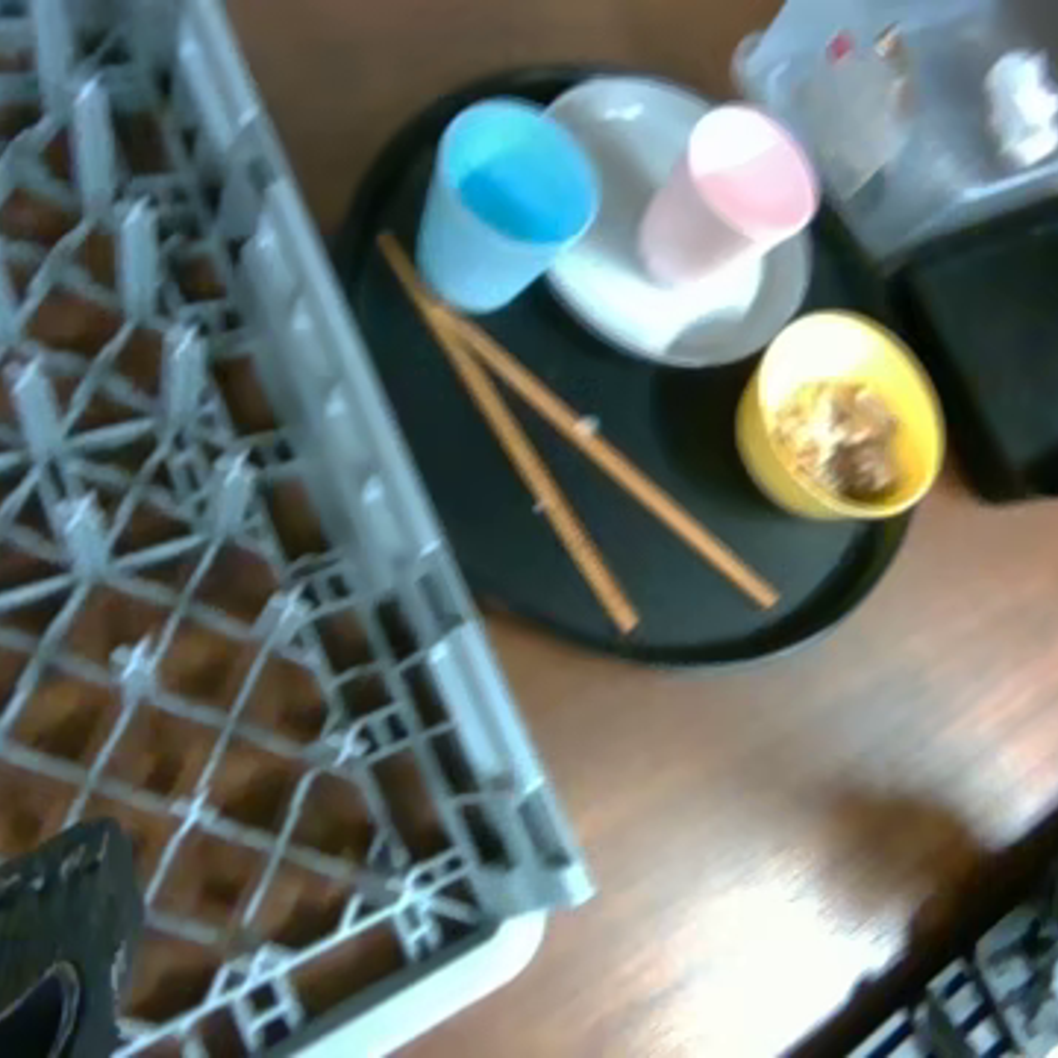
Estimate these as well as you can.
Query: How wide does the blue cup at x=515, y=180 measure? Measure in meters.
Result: 0.096
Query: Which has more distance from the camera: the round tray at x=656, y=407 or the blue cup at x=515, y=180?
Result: round tray
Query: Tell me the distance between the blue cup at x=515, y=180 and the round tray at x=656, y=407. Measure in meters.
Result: 0.144
